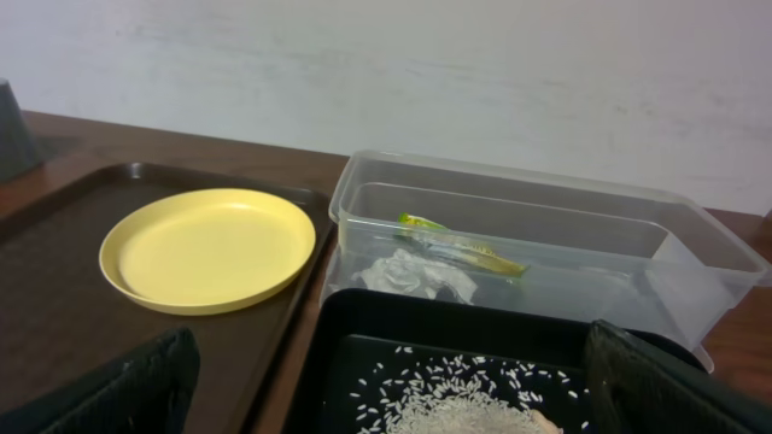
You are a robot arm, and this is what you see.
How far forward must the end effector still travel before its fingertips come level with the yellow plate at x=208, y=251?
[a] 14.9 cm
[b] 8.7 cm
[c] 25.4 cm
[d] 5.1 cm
[c]
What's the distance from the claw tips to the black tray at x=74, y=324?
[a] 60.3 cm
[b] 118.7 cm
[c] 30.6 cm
[c]
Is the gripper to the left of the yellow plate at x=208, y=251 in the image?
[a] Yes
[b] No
[b]
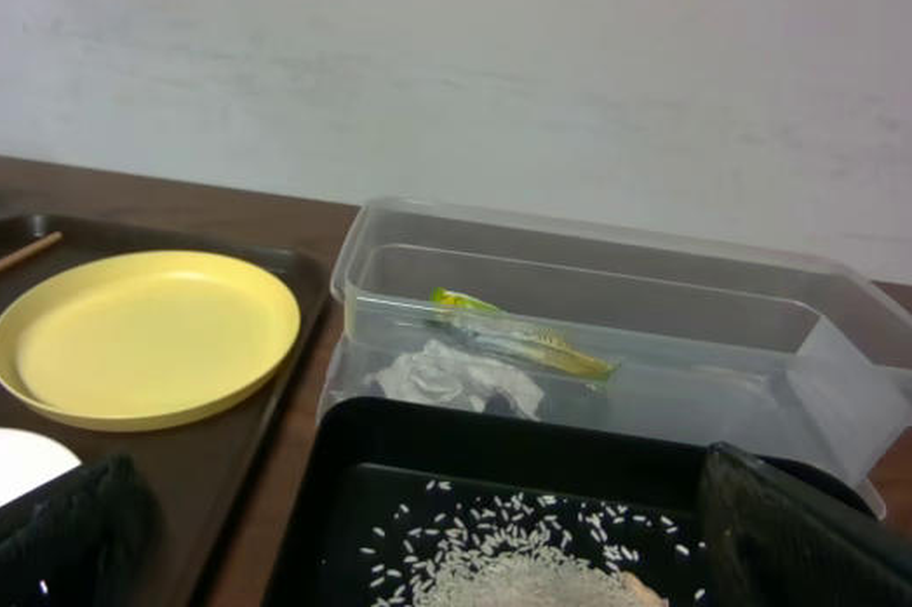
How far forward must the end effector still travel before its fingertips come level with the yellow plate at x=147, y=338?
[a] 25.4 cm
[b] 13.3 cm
[a]
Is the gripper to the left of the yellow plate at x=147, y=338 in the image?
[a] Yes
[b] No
[b]
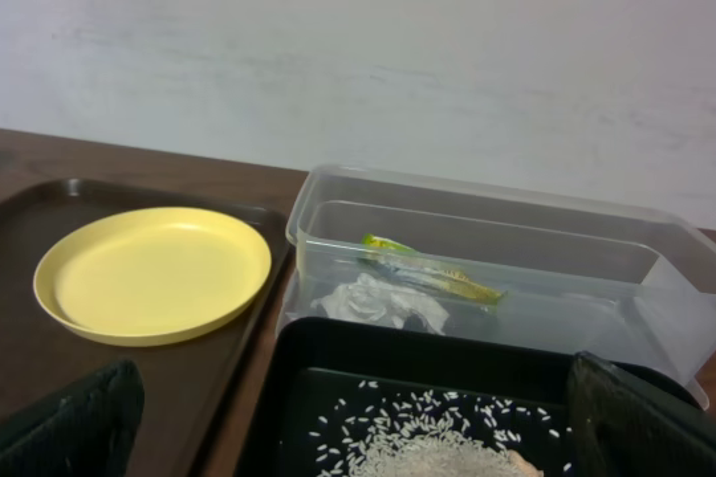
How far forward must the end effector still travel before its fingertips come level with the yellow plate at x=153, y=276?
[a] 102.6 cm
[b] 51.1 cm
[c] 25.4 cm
[c]
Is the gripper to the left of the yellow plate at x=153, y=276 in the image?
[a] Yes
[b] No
[b]
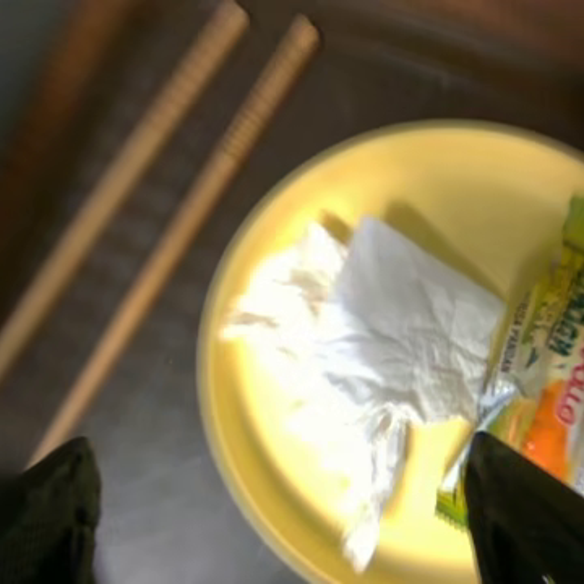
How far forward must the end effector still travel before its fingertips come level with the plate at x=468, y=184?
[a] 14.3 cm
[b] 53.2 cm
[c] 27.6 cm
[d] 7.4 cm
[a]
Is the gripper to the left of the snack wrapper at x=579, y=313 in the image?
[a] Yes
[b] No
[a]
